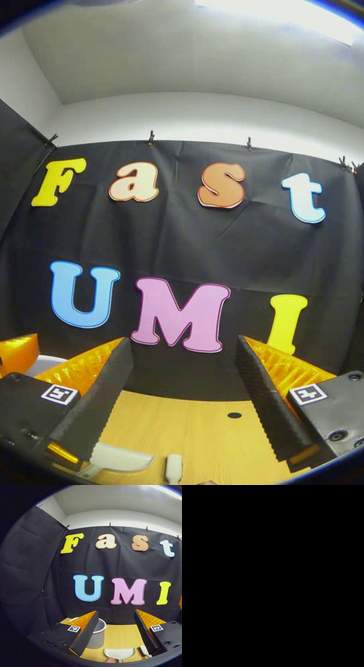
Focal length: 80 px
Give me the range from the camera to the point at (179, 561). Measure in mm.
339 mm

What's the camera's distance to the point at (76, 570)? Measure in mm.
586 mm

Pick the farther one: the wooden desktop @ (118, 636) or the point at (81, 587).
the point at (81, 587)

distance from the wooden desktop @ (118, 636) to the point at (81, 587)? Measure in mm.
452 mm

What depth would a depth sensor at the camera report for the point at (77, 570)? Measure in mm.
585 mm

